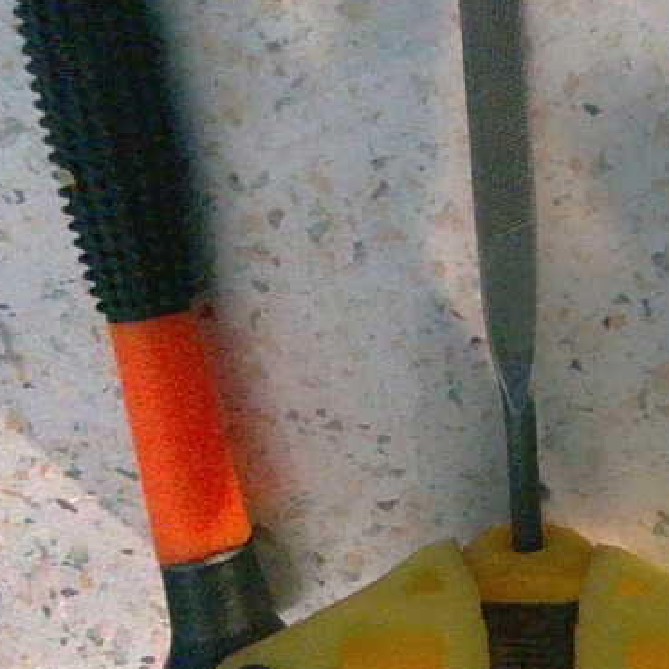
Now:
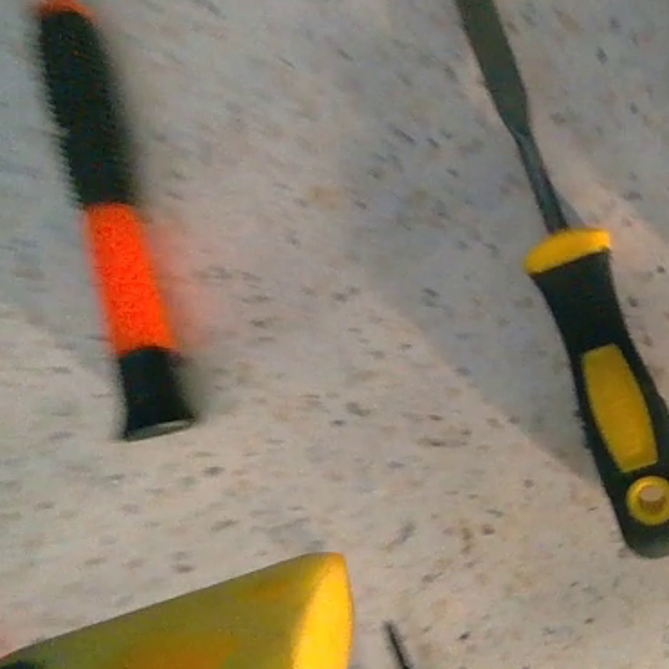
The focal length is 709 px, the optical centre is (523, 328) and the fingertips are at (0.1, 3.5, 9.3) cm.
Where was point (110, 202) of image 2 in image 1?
[164, 315]
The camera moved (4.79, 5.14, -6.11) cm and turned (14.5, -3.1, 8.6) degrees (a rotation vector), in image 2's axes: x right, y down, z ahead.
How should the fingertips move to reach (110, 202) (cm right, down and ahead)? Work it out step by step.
Same point in image 1: (164, 315)
Lens distortion: small
Corrected for the turn = (164, 315) rotated by (-14.5, 3.1, -8.6) degrees = (214, 547)
Disparity in y = 547 - 202 = 345 px
Pixels from centre = 547 - 328 = 219 px
Depth = (focal length * move down - pixels from centre * move ahead) / disparity = (709 * 5.14 - 219 * (-6.11)) / 345 = (3644.26 - (-1338.09)) / 345 = 4982.35 / 345 = 14.4 cm
Right of the camera = (x - centre x) * depth / focal length = (110 - 523) * 14.4 / 709 = -8.4 cm
Down from the camera = (y - centre y) * depth / focal length = (202 - 328) * 14.4 / 709 = -2.6 cm
Offset = (right, down, depth) - fingertips = (-8.4, -2.6, 14.4) - (0.1, 3.5, 9.3) = (-8.5, -6.1, 5.1) cm
Between the fingers? no
